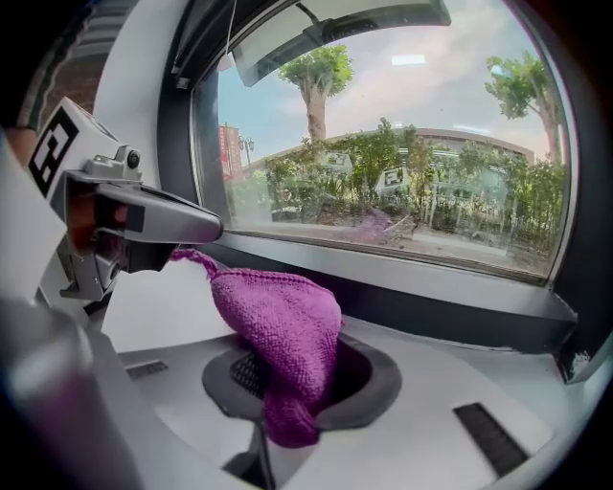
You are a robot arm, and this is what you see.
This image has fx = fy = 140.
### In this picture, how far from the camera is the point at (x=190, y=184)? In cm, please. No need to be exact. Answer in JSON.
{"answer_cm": 41}

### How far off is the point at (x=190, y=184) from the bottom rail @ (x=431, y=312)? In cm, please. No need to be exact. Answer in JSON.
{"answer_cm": 67}

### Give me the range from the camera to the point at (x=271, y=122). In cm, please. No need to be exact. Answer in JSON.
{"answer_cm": 23}

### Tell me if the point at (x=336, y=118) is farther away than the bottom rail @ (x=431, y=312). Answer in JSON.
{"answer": true}

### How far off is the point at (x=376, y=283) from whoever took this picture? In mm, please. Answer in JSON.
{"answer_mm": 126}

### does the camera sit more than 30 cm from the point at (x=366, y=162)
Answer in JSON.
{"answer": false}

